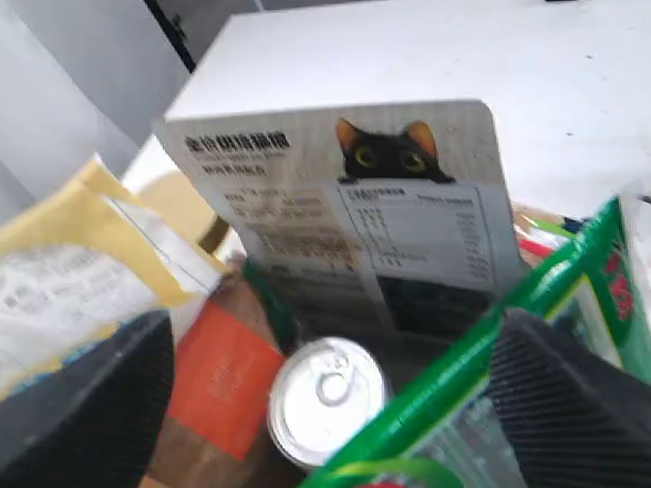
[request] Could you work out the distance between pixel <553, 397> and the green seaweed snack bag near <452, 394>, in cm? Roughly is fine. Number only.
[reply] 19
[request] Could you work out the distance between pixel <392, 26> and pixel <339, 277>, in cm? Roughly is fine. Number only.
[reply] 47
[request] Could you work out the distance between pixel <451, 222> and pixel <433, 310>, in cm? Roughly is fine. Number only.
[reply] 9
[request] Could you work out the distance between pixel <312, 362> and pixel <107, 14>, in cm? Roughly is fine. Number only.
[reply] 82
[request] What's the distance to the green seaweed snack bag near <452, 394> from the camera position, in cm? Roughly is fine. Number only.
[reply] 27
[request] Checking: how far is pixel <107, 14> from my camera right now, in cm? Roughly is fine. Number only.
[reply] 92
